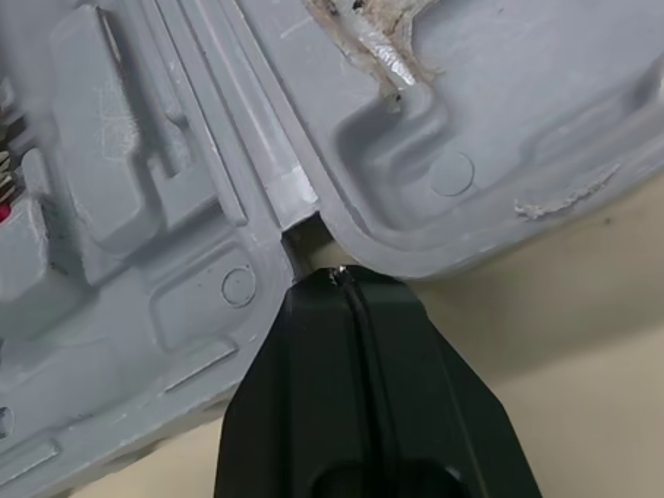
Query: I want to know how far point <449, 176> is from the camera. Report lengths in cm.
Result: 11.0
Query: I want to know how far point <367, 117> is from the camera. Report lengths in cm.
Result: 10.4
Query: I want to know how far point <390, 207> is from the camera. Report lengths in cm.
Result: 10.9
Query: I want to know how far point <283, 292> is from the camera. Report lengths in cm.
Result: 9.6
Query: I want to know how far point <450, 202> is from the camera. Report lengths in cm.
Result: 10.8
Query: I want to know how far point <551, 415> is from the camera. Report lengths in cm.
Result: 10.5
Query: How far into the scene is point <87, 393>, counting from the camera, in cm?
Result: 12.8
